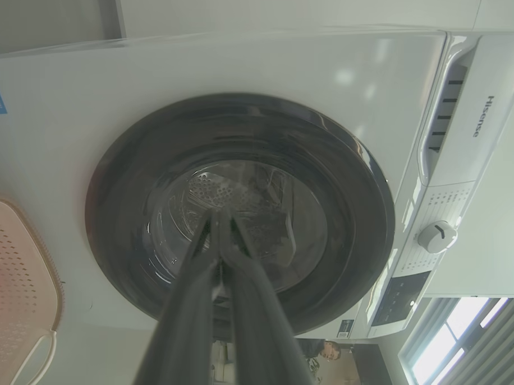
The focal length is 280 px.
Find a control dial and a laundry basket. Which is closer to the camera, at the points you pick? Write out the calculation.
Control dial: at (437, 237), depth ≈ 45.0 cm
Laundry basket: at (21, 321), depth ≈ 50.5 cm
Compare the depths: 45.0 < 50.5
Closer to the camera: control dial
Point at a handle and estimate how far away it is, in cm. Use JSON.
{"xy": [51, 333], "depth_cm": 50.0}
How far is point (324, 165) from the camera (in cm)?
38.4
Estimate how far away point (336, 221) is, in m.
0.44
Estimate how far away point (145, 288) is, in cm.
51.3
